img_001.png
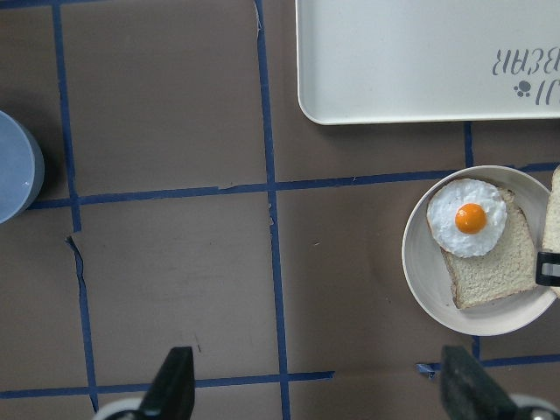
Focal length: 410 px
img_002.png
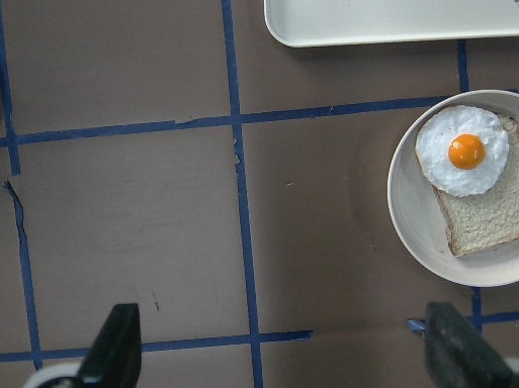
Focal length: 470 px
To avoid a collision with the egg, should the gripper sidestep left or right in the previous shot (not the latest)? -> left
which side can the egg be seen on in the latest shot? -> right
